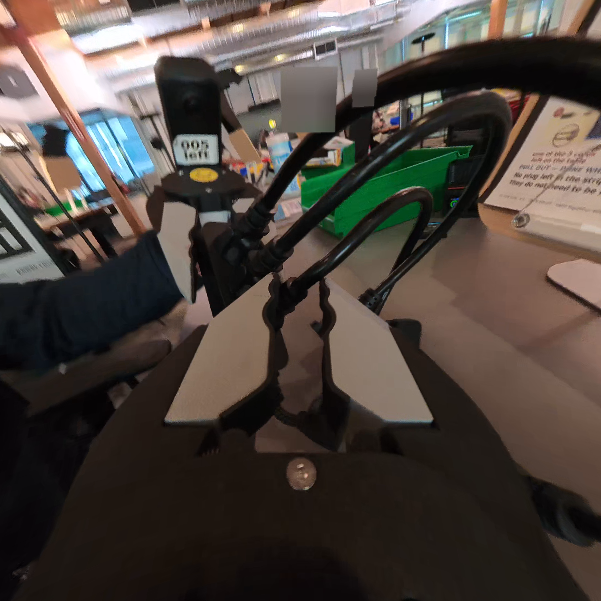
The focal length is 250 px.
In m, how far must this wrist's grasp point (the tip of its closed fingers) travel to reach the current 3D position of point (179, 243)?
0.092

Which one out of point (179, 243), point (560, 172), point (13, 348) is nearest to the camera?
point (179, 243)

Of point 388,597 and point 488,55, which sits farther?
point 488,55

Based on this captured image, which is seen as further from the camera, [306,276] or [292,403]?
[292,403]

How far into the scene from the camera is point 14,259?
554mm

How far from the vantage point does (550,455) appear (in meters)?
0.154

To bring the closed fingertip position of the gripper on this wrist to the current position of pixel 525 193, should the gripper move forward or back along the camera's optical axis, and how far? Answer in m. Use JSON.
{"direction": "forward", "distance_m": 0.070}

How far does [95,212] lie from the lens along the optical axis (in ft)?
6.625

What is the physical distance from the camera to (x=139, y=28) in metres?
3.243

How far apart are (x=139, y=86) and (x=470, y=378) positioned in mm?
7178

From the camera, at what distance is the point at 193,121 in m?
0.210

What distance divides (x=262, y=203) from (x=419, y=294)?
0.244 metres

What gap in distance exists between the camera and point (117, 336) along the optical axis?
13.98 inches

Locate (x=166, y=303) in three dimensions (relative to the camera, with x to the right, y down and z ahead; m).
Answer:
(-0.181, 0.004, 0.339)

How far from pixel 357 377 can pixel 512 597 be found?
0.045 metres

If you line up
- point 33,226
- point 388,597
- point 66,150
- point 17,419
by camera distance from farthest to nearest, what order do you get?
1. point 66,150
2. point 33,226
3. point 17,419
4. point 388,597

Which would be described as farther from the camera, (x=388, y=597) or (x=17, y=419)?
(x=17, y=419)

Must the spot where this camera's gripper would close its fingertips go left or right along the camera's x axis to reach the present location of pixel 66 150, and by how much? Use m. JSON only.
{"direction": "left", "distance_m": 1.741}

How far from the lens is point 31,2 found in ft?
9.991

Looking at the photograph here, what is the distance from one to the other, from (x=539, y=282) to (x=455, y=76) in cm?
31.4

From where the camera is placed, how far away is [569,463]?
0.149 m

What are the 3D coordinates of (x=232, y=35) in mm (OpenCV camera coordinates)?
(-1199, -4650, 4419)

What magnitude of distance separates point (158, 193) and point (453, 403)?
0.250m

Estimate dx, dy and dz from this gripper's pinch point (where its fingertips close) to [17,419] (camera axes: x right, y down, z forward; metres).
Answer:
(-0.328, 0.153, 0.140)

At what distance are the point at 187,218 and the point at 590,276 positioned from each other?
1.304 feet

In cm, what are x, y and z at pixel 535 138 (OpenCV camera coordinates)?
(21.0, -14.5, 22.5)

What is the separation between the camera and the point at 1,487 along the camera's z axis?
232 mm
